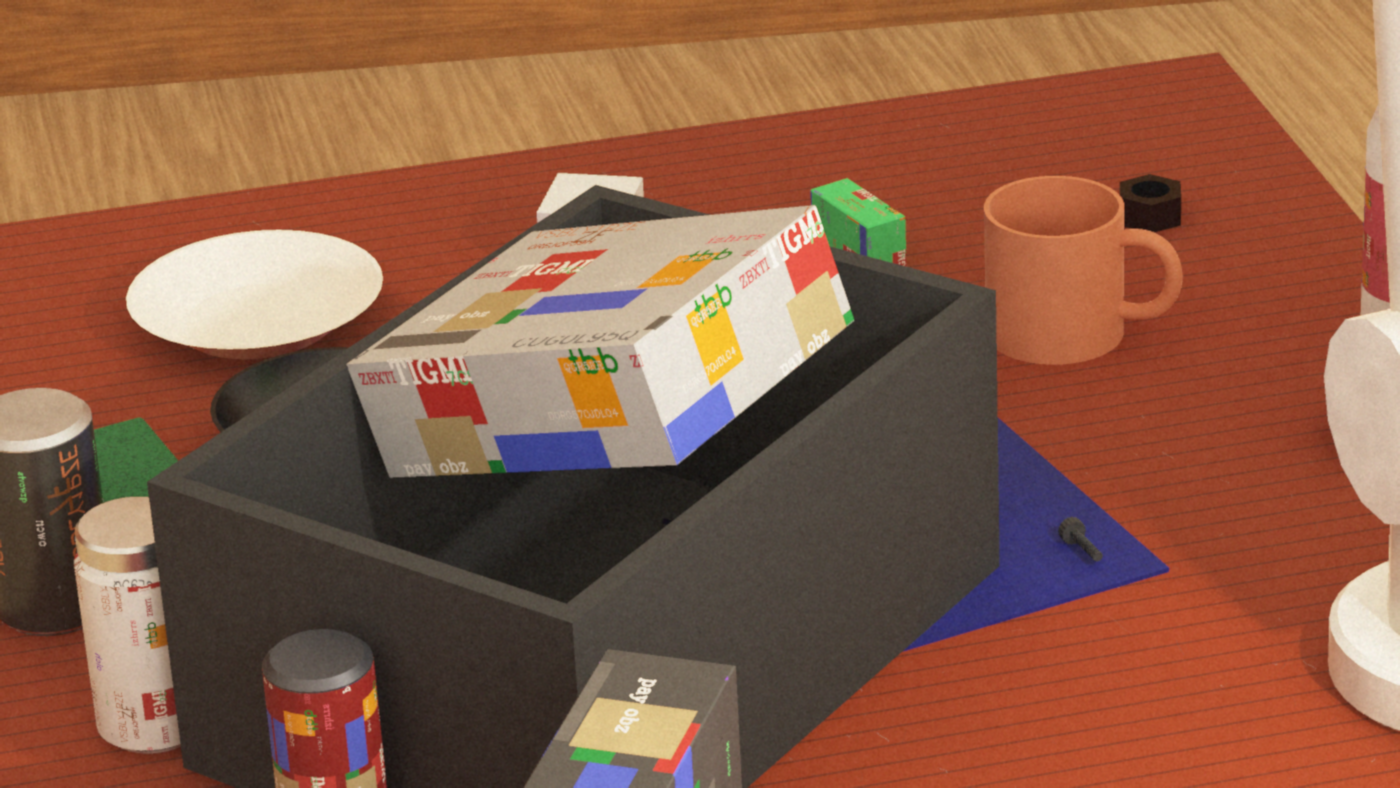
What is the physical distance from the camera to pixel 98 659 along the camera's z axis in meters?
2.125

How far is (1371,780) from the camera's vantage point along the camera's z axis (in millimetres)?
2078

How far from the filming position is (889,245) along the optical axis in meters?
2.573

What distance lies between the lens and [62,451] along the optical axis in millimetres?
2203

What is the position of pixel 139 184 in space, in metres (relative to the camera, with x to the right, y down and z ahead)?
(-0.607, -0.227, 4.497)

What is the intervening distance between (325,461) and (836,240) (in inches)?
21.44

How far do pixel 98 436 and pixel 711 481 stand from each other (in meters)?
0.353

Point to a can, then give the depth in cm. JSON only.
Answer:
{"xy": [44, 507], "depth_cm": 221.3}

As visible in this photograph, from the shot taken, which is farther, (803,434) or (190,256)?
(190,256)

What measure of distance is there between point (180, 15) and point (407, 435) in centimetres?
261.9

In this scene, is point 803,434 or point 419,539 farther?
point 419,539

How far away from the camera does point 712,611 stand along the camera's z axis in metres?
2.021

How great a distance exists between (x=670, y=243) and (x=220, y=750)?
34.8cm

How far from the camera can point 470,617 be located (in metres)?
1.955

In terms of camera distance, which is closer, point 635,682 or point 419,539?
point 635,682

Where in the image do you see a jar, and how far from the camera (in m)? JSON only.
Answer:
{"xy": [125, 627], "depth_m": 2.106}

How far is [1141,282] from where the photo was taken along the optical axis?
8.391ft

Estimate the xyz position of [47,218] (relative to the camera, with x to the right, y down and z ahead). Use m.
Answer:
(-0.425, -0.114, 2.707)

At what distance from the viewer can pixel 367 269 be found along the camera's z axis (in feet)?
8.445
